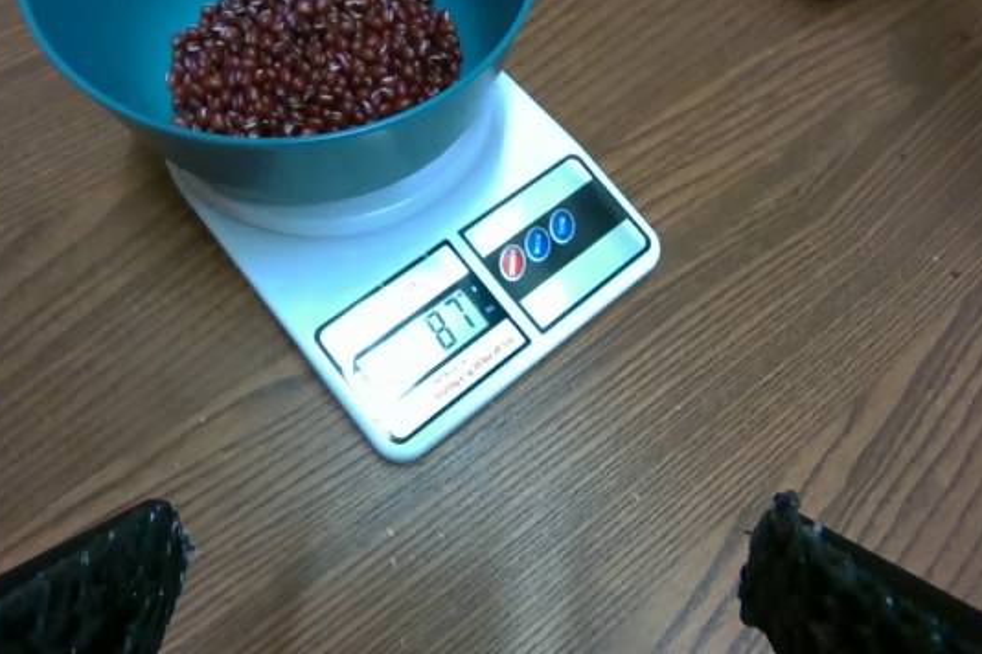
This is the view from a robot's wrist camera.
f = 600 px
What's the distance from the claw tips to the flat white scale located at (x=493, y=296)? I need it in inches. Round it. -> ~6 inches.
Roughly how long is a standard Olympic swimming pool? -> 50 metres
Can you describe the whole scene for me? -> A teal bowl holding small dark red beans sits on a white digital kitchen scale, which rests on a brown wood-grain surface. The scale's display is lit with a reading, and there are buttons beside it. Two dark, rough-looking gripper fingers reach in from the lower corners.
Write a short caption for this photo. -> Weighing red beans on a kitchen scale
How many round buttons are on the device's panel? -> There are three round buttons on the panel.
